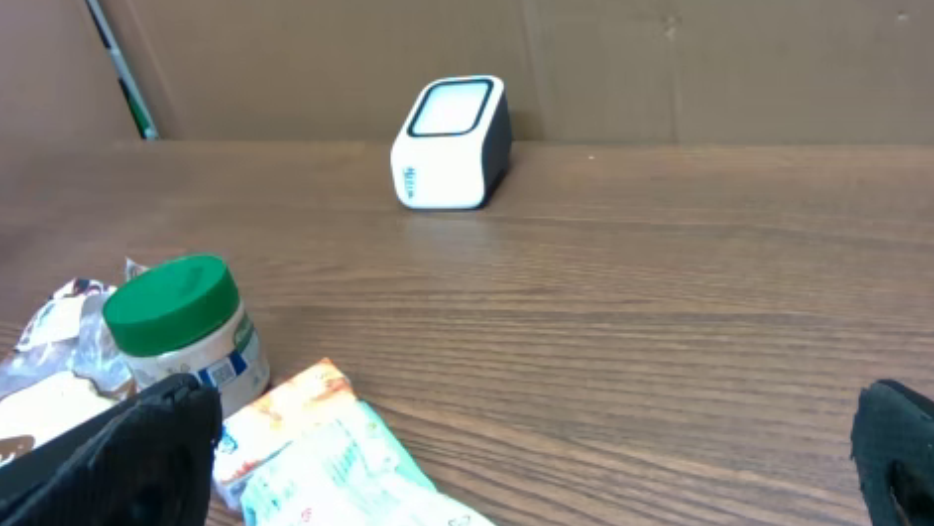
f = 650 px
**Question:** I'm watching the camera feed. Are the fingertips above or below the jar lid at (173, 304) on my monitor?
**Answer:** Below

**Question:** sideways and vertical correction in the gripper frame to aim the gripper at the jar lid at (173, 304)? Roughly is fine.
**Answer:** Left: 20 centimeters and down: 14 centimeters

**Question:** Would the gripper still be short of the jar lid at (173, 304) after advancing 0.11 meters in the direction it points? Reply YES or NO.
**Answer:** YES

